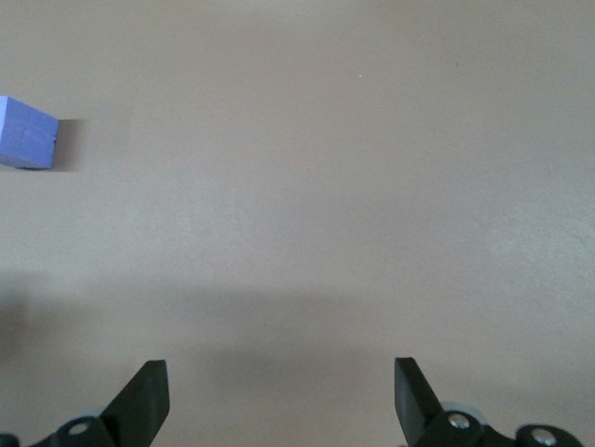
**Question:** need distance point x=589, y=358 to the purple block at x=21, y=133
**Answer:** roughly 543 mm

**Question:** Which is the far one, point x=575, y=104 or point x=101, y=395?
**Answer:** point x=101, y=395

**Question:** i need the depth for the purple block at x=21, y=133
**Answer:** roughly 399 mm

